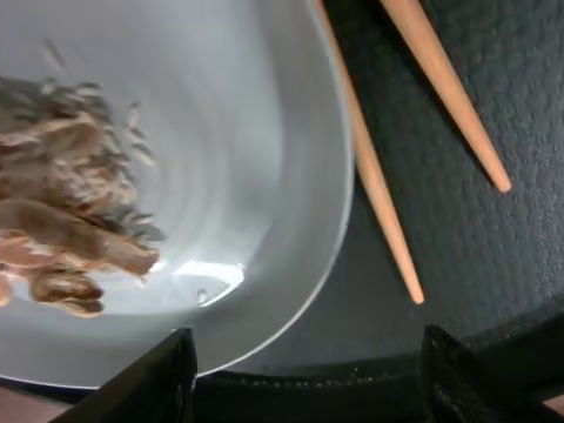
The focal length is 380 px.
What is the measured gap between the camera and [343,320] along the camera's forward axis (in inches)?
6.27

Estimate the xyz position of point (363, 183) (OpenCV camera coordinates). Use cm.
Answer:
(2.6, -0.9, 12.1)

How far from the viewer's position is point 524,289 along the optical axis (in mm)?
145

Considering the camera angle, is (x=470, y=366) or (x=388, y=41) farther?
(x=388, y=41)

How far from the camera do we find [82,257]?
126 mm

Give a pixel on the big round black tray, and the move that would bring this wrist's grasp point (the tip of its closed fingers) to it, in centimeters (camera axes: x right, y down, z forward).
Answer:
(556, 187), offset (8.5, -4.2, 2.5)

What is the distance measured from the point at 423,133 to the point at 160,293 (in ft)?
0.377

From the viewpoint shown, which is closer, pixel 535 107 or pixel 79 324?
pixel 535 107

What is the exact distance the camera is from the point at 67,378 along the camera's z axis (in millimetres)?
164

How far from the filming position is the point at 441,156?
0.382ft

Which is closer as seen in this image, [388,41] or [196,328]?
[388,41]

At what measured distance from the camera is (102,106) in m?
0.114

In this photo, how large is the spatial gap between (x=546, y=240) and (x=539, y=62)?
0.066 m

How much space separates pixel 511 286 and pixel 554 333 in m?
0.029

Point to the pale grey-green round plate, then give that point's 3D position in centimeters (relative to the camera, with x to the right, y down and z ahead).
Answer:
(263, 129), at (-0.5, -2.4, 11.5)

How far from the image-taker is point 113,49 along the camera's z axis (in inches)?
4.11

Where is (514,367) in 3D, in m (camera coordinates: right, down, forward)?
(0.100, 0.067, 0.156)

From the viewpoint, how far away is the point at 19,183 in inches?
4.60

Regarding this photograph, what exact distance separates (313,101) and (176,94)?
0.039 meters
